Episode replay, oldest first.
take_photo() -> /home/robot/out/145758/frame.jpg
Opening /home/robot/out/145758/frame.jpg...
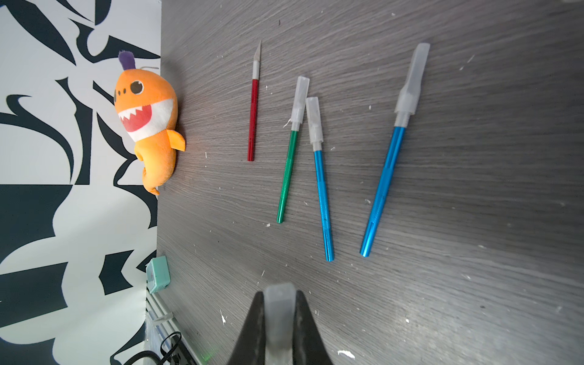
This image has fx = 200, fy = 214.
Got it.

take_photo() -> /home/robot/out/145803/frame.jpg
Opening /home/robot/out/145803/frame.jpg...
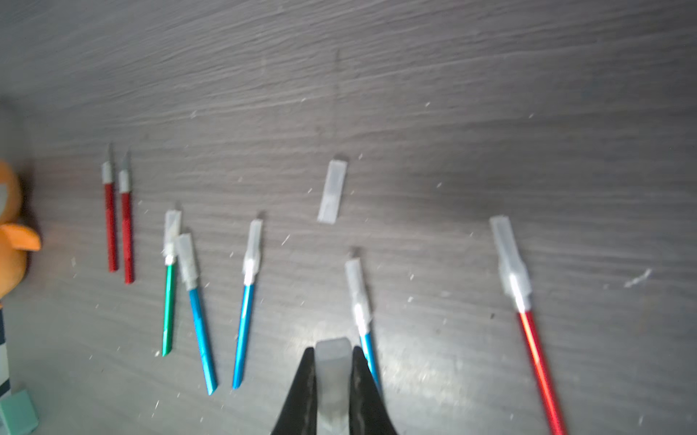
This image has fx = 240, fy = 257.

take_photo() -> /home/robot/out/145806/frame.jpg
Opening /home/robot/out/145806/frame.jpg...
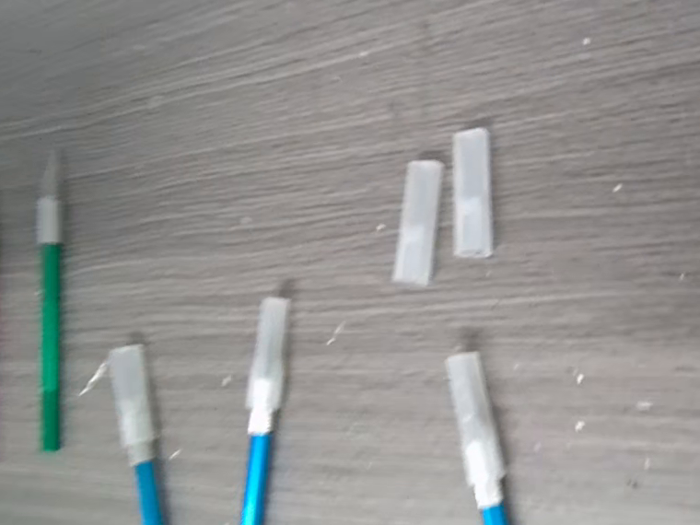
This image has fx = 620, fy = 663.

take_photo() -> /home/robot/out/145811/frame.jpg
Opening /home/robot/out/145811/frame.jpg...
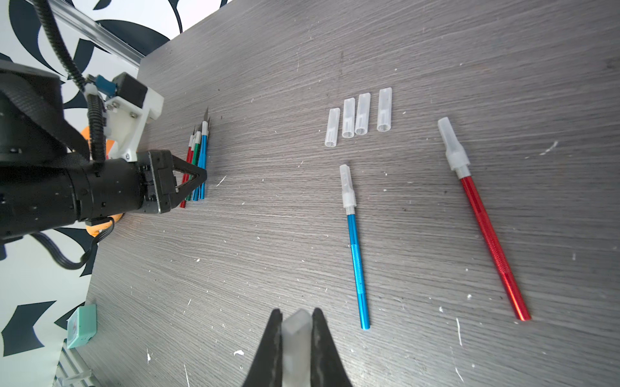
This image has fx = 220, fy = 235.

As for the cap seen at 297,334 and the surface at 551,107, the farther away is the surface at 551,107.
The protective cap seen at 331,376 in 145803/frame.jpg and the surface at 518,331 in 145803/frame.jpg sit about 12.5 centimetres from each other.
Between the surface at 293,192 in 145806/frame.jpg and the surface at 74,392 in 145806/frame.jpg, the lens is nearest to the surface at 293,192 in 145806/frame.jpg.
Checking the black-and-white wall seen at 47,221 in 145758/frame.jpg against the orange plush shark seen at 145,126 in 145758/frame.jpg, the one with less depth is the orange plush shark.
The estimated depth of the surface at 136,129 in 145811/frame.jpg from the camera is 25.1 centimetres.
